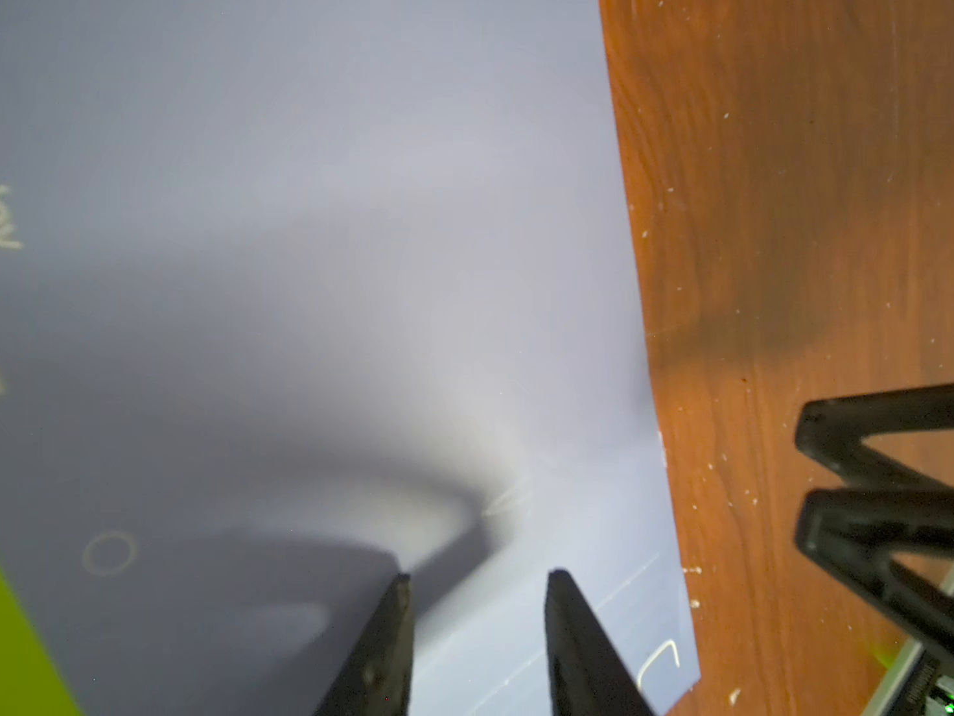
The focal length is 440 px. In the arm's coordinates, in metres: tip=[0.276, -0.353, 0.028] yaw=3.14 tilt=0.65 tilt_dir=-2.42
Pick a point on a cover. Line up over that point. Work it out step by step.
Cover: at (276, 207)
Spot straight below the gripper: (462, 551)
Gap right in the picture ≈ -0.039 m
Gap up in the picture ≈ 0.073 m
Picture right, in the arm's axes = (cos(yaw), sin(yaw)) = (cos(3.14), sin(3.14)) = (-1.000, 0.002)
Picture up, in the arm's axes = (-sin(yaw), cos(yaw)) = (-0.002, -1.000)
Move = gap right × picture right + gap up × picture up = -0.039 × (-1.000, 0.002) + 0.073 × (-0.002, -1.000) = (0.039, -0.073) m
Goal = tip + move = (0.276, -0.353) + (0.039, -0.073) = (0.315, -0.426) m
Length of the move = √(0.039² + (-0.073)²) = 0.083 m
Lined up to begin with (within 0.02 m)? 0.083 ≥ 0.02, so no
